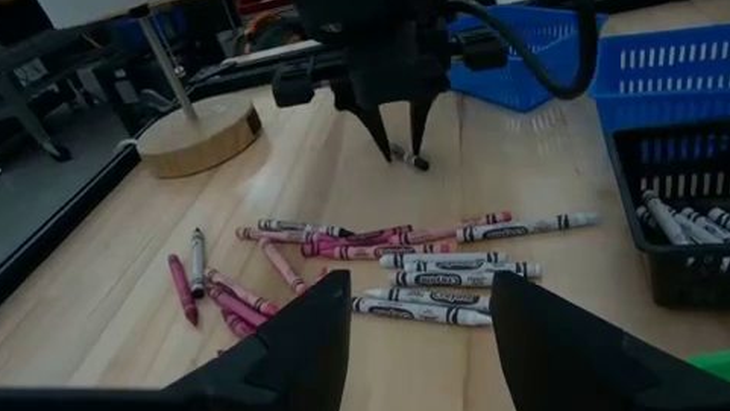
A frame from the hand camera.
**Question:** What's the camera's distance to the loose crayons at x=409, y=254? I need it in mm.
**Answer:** I'd say 324 mm.

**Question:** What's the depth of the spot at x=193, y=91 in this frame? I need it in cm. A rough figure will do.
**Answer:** The spot at x=193, y=91 sits about 74 cm away.

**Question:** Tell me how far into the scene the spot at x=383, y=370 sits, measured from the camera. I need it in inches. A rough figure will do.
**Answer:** Close to 10 in.

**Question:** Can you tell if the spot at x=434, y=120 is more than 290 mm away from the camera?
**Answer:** yes

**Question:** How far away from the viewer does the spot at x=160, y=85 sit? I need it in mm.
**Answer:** Its depth is about 2826 mm.

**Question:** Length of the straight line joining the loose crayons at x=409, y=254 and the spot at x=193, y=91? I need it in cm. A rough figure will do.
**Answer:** About 54 cm apart.

